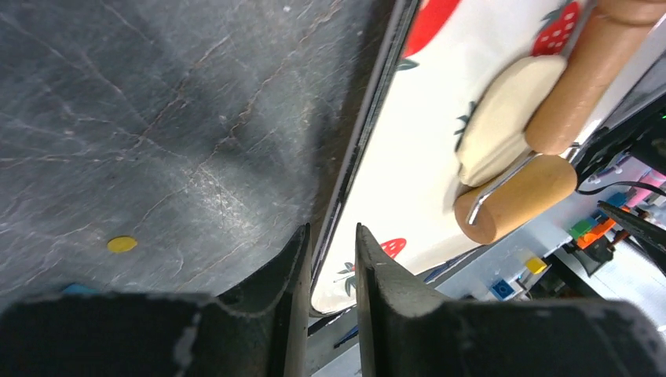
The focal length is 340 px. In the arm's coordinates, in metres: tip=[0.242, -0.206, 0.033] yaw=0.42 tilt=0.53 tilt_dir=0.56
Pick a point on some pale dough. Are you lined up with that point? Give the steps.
Pale dough: at (493, 143)
Spot straight below the gripper: (307, 194)
Error right in the image ≈ 0.126 m
Error up in the image ≈ -0.014 m (measured in the arm's xy plane; from this camera angle, the point appears above the landing spot)
Image right, in the arm's axes = (cos(yaw), sin(yaw)) = (cos(0.42), sin(0.42)) = (0.913, 0.408)
Image up, in the arm's axes = (-sin(yaw), cos(yaw)) = (-0.408, 0.913)
Move = error right * image right + error up * image up = 0.126 * (0.913, 0.408) + (-0.014) * (-0.408, 0.913) = (0.121, 0.039) m
Goal = tip + move = (0.242, -0.206) + (0.121, 0.039) = (0.363, -0.167) m
Distance to move = sqrt(0.121^2 + 0.039^2) = 0.127 m
Lined up (within 0.02 m)? 0.127 >= 0.02, so no
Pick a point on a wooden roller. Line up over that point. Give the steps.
Wooden roller: at (542, 184)
Spot straight below the gripper: (307, 194)
Error right in the image ≈ 0.168 m
Error up in the image ≈ -0.052 m (measured in the arm's xy plane; from this camera angle, the point appears above the landing spot)
Image right, in the arm's axes = (cos(yaw), sin(yaw)) = (cos(0.42), sin(0.42)) = (0.913, 0.408)
Image up, in the arm's axes = (-sin(yaw), cos(yaw)) = (-0.408, 0.913)
Move = error right * image right + error up * image up = 0.168 * (0.913, 0.408) + (-0.052) * (-0.408, 0.913) = (0.175, 0.021) m
Goal = tip + move = (0.242, -0.206) + (0.175, 0.021) = (0.417, -0.185) m
Distance to move = sqrt(0.175^2 + 0.021^2) = 0.176 m
Lined up before moving (within 0.02 m)? 0.176 >= 0.02, so no
